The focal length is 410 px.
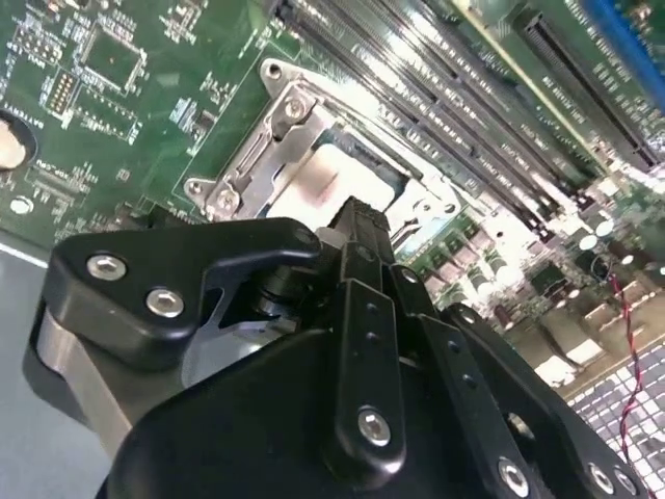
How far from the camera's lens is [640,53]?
146 mm

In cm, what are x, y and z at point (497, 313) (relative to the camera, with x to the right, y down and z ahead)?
(9.1, 3.7, 22.4)

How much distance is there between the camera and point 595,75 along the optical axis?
15.6 cm

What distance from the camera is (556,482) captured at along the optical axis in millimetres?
82

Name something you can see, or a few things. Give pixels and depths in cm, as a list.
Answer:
- chip (338, 178): 16.4 cm

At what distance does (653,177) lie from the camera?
0.616 ft

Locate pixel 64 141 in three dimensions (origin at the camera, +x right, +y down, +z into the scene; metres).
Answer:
(-0.101, -0.039, 0.154)

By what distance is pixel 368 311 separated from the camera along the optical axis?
0.094m

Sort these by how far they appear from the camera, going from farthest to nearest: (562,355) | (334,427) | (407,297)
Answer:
(562,355), (407,297), (334,427)

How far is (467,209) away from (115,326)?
6.21 inches

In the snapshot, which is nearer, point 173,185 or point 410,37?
point 410,37

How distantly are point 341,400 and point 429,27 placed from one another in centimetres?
13.0

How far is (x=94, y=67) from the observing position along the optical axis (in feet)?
0.462

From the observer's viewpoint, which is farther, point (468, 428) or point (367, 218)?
point (367, 218)

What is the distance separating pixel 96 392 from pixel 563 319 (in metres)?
0.225

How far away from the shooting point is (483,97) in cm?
15.7

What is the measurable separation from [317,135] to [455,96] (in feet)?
0.180

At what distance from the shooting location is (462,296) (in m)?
0.214
